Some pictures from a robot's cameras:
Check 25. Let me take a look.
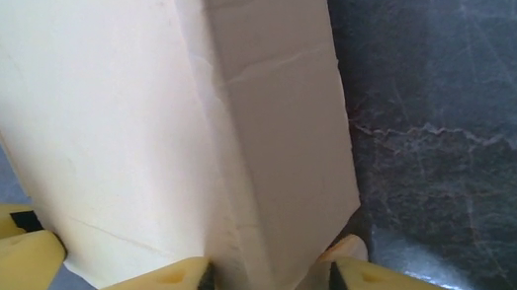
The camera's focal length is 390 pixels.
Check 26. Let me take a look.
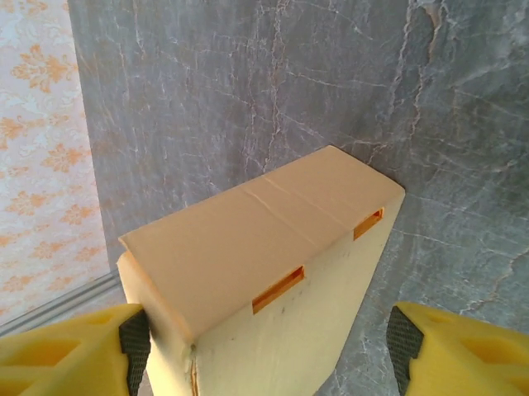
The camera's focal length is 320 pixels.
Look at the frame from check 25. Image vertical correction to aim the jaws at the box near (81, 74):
up
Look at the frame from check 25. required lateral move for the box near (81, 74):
left
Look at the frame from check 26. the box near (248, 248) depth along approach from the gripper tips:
0.009 meters
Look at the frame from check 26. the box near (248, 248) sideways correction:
0.006 meters left
